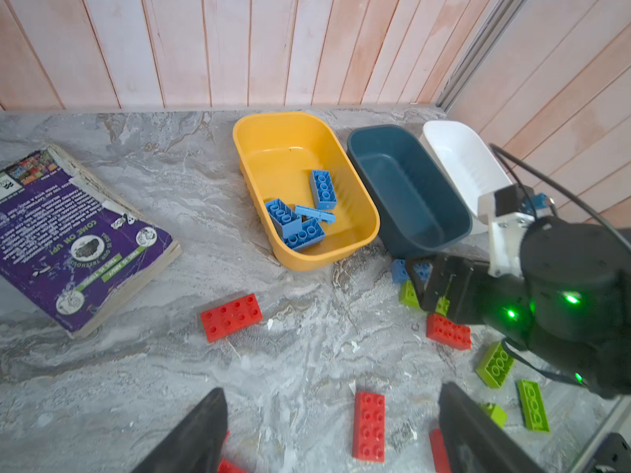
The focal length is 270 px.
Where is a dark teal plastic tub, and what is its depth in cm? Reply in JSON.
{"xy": [425, 213], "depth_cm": 52.6}
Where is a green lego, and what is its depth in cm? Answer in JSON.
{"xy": [531, 401], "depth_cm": 40.1}
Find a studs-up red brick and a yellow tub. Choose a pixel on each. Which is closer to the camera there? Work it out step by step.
Studs-up red brick: at (369, 403), depth ≈ 32.2 cm
Yellow tub: at (286, 145), depth ≈ 48.1 cm
Comparison: 32.2 < 48.1
Closer: studs-up red brick
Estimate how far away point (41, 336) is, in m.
0.272
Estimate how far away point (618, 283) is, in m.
0.162
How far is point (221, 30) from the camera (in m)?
0.427
